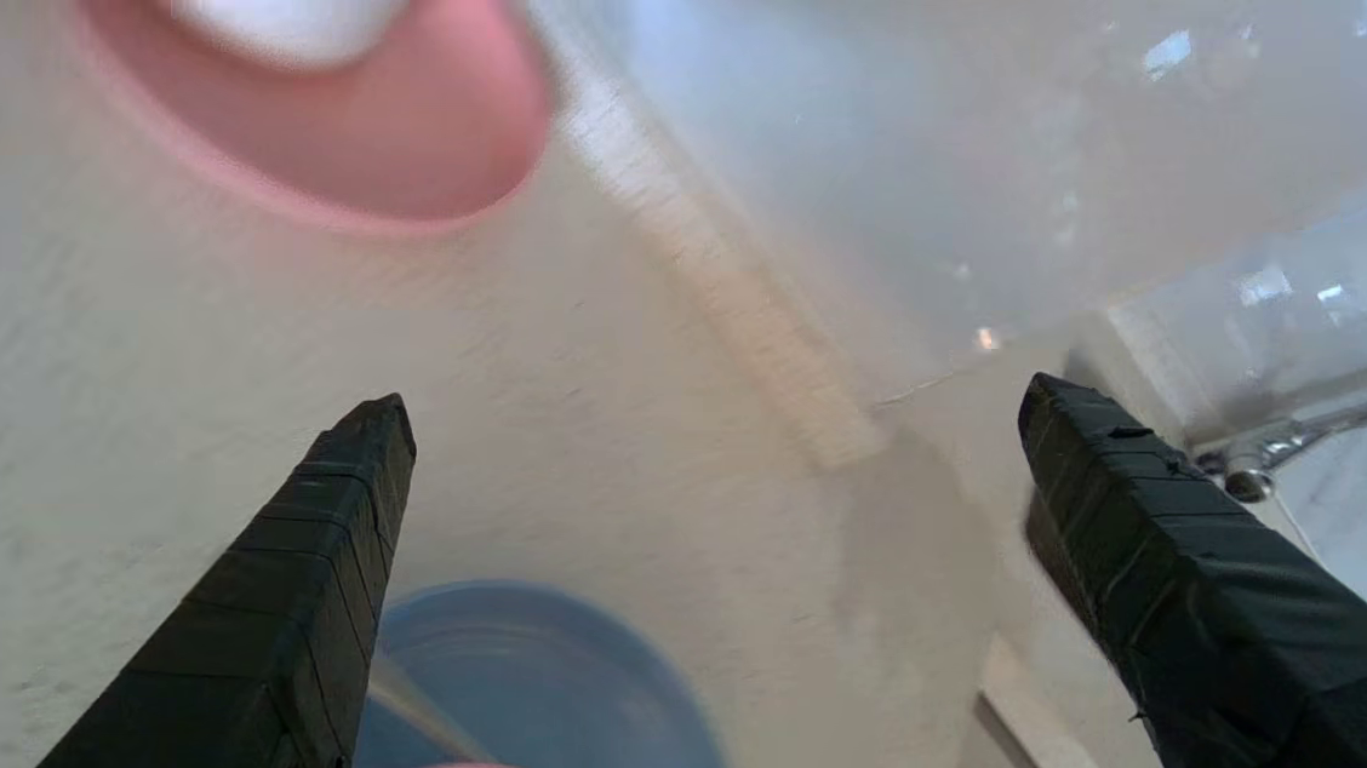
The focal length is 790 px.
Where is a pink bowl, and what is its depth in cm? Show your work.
Location: (381, 147)
Endpoints: (137, 117), (550, 117)
Size in the image = 550 - 137 = 413 px
Real size ≈ 16.6 cm
Depth = focal length × real size / size in the image = 790 × 16.6 / 413 = 31.8 cm
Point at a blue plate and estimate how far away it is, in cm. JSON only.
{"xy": [531, 668], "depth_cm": 27.8}
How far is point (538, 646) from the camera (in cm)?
27.8
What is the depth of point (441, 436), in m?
0.303
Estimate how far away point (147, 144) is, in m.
0.270
